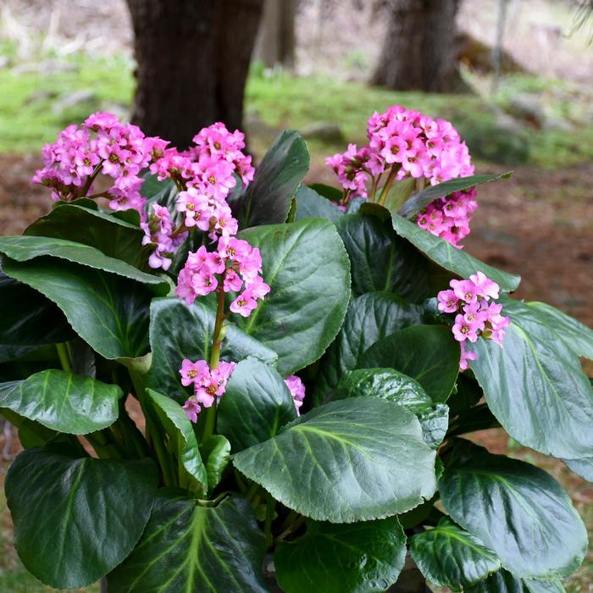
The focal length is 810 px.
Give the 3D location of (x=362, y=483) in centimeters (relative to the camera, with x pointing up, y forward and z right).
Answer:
(-24, 104, 8)

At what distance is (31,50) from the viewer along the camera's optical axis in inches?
384

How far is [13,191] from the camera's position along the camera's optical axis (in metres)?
5.02

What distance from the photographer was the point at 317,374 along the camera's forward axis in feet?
4.71

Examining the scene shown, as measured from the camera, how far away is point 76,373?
1333 millimetres

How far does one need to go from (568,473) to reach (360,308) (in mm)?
1388

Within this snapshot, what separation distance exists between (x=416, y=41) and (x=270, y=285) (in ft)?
27.8

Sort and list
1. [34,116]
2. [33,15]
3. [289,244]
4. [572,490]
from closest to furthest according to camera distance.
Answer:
[289,244]
[572,490]
[34,116]
[33,15]

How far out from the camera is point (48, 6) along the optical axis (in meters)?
11.6

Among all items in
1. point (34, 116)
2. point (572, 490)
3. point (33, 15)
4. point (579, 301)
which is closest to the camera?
point (572, 490)

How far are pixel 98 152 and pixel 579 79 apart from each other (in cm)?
1241

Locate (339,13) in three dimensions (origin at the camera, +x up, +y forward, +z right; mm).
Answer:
(5384, 15422, 813)

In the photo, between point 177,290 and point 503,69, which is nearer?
point 177,290

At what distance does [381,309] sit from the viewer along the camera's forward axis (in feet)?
4.57

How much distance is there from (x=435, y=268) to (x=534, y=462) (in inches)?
48.2

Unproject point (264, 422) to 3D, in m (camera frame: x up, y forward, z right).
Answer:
(-0.18, 1.19, -0.05)

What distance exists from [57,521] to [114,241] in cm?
45

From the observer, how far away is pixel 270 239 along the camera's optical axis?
1.33 meters

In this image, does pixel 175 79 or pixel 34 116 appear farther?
pixel 34 116

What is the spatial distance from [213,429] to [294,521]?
0.21m

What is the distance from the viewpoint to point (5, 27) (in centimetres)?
1030

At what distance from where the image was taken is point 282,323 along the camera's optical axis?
52.6 inches

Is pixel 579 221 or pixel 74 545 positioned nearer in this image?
pixel 74 545
